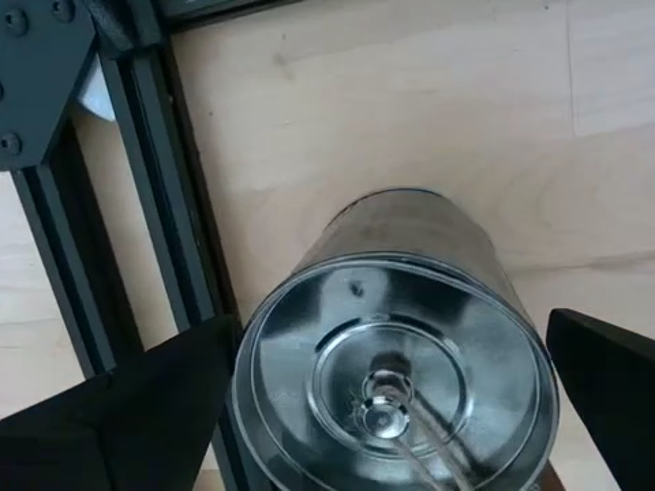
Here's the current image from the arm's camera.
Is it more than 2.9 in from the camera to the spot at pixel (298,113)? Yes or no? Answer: yes
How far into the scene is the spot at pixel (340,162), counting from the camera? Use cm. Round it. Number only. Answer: 17
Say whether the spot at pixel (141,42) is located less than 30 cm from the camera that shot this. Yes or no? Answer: yes
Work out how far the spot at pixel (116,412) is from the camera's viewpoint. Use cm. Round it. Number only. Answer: 6
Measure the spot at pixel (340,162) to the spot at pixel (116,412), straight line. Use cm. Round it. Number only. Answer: 12
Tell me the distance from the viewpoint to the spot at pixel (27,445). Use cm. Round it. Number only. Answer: 5
